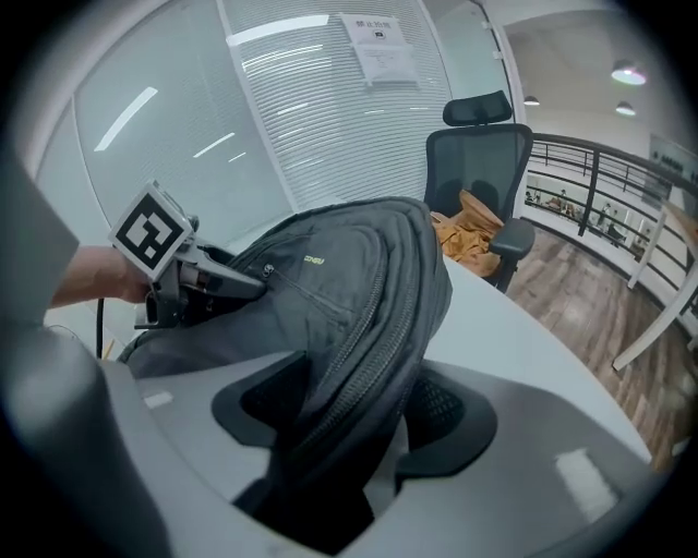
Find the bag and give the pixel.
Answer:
(359, 326)

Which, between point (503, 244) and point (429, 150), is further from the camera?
point (429, 150)

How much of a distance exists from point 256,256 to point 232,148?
70.5 cm

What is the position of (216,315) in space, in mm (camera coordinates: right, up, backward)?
(-199, -58, -199)

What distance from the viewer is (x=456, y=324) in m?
0.121

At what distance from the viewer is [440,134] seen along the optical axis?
24.37 inches

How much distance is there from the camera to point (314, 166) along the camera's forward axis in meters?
0.666

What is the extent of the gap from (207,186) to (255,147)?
11.21 inches

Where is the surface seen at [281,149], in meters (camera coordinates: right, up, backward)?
(-0.307, 0.554, -0.587)

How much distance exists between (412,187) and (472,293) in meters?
0.908

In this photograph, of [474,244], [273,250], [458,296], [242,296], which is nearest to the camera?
[458,296]

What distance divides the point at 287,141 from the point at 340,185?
321mm

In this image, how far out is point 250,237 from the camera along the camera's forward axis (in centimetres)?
67.1

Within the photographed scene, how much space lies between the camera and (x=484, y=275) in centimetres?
47.0

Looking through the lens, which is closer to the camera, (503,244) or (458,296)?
(458,296)

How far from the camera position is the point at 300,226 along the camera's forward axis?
24.3cm

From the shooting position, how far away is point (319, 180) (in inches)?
27.71

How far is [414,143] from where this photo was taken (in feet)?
2.336
